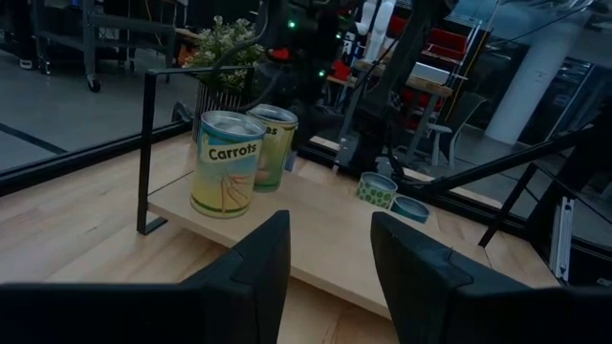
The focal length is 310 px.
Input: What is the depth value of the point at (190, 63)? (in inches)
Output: 21.7
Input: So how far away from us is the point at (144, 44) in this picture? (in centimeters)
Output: 350.3
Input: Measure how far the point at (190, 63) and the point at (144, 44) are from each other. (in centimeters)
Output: 362.0
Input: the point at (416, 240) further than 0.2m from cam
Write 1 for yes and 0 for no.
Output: 0
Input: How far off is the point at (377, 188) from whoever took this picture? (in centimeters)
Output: 50.8
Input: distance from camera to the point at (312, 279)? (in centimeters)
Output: 29.8
